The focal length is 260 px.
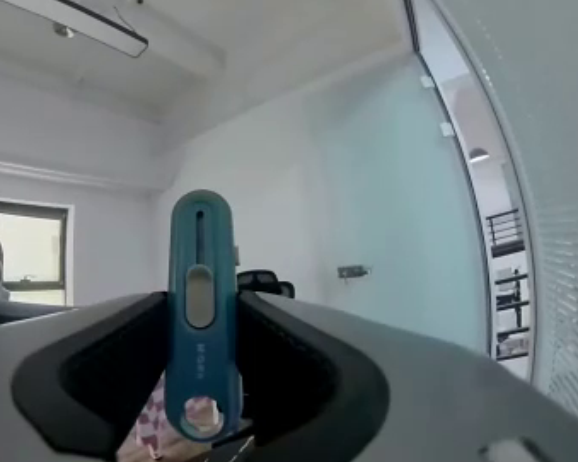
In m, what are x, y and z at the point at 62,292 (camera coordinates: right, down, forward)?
(-2.448, 0.856, 2.214)

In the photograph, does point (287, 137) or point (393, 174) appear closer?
point (393, 174)

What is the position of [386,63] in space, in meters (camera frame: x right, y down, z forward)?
(0.805, -1.188, 1.710)

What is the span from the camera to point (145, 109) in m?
2.80

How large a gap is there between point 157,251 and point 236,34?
2.76 metres

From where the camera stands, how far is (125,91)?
95.59 inches

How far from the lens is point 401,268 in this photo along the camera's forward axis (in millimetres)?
1729

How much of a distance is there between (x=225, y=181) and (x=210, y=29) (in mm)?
1656

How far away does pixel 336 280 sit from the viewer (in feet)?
6.33

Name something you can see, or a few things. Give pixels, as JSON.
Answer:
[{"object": "knife", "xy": [200, 309]}]

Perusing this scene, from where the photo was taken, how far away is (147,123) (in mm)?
2832

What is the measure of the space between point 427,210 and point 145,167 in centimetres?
296.5

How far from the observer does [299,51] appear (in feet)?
6.71

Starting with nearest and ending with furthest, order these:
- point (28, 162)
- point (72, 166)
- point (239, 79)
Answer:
point (28, 162) < point (72, 166) < point (239, 79)

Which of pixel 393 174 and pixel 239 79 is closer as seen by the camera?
pixel 393 174

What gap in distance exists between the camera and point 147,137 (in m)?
2.84

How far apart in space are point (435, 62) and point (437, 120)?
43.5cm

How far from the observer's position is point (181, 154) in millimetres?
2739
